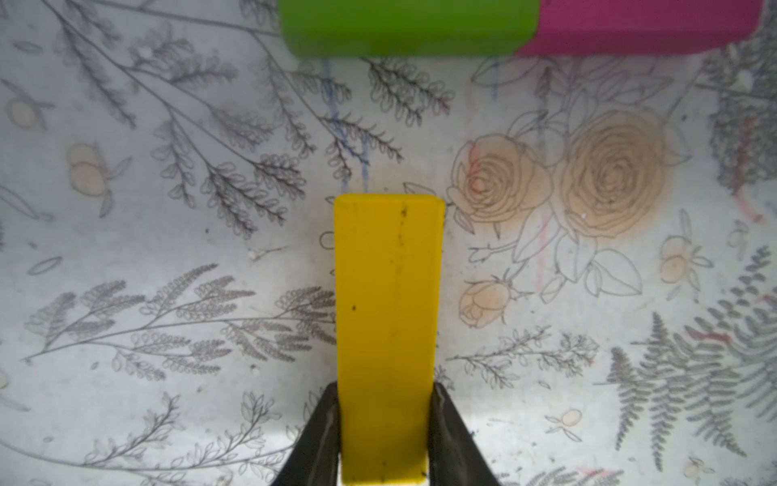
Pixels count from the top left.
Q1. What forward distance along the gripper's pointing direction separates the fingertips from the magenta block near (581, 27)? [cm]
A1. 1.9cm

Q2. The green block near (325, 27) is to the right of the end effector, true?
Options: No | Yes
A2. No

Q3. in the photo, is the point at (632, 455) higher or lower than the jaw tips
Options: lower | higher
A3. lower

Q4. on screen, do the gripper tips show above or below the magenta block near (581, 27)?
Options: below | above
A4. below

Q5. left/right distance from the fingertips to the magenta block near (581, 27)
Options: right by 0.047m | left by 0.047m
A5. right by 0.047m

